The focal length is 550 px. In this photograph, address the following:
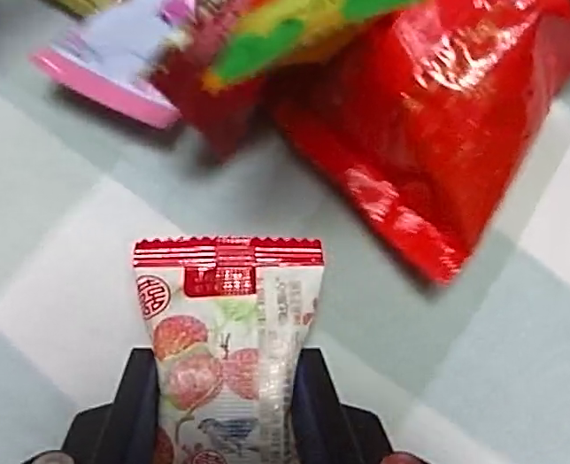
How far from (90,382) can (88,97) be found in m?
0.08

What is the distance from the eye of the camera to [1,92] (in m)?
0.15

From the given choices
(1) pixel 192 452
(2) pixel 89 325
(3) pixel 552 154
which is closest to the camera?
(1) pixel 192 452

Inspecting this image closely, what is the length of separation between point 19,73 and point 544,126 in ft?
0.55

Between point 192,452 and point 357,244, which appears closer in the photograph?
point 192,452

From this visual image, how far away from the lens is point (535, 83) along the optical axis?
0.414 ft

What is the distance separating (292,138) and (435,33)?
46 mm

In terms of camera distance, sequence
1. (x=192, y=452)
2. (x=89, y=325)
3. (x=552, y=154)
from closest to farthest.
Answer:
(x=192, y=452) < (x=89, y=325) < (x=552, y=154)

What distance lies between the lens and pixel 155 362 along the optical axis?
0.357 ft

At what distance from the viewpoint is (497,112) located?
0.12 m

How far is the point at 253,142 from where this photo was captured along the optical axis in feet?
0.48

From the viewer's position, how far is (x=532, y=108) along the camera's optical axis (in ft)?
0.42

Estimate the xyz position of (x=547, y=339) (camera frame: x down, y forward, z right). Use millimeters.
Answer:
(28, 130, 70)

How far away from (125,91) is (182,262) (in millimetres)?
54

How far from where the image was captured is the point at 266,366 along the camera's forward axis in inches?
4.44

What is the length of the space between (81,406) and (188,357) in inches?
1.33

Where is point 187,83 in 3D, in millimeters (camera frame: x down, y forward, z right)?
(-34, 120, -22)

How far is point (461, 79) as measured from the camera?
0.393ft

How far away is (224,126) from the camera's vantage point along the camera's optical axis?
5.34 inches

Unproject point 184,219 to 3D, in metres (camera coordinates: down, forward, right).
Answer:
(-0.003, 0.138, -0.026)

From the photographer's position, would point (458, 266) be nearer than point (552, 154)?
Yes

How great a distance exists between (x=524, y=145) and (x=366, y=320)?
0.06 m
